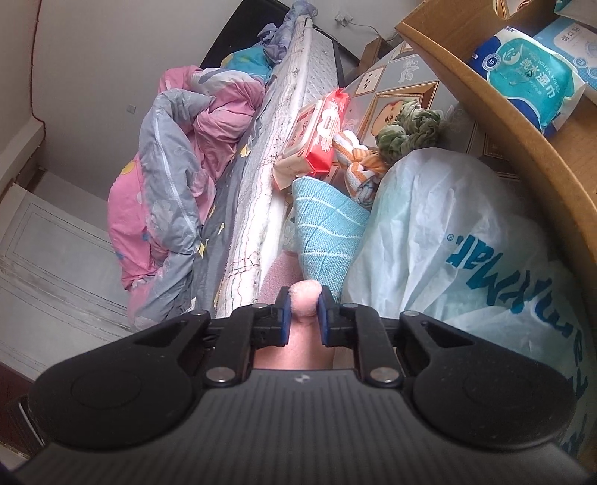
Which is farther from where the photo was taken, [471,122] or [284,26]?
[284,26]

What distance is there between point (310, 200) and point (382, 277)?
161 millimetres

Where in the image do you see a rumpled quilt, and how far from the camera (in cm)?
[175,178], 85.4 cm

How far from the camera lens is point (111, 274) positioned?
2.381 metres

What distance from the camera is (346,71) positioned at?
1.693 m

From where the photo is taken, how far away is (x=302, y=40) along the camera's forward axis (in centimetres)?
107.9

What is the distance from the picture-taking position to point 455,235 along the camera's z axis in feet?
0.381

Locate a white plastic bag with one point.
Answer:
[466,239]

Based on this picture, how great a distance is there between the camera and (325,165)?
441 millimetres

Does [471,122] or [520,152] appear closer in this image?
[520,152]

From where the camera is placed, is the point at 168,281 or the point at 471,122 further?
the point at 168,281

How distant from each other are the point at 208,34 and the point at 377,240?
6.975 feet

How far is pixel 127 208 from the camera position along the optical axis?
1.072 meters

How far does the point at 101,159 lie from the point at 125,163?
37.1 cm

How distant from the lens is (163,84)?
1177 mm

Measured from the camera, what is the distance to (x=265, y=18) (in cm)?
142.4

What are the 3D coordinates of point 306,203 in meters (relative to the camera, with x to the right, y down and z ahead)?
(0.004, -0.026, 0.285)

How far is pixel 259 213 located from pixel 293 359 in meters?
0.388

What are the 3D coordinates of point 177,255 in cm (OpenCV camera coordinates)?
(-46.2, 9.8, 95.4)
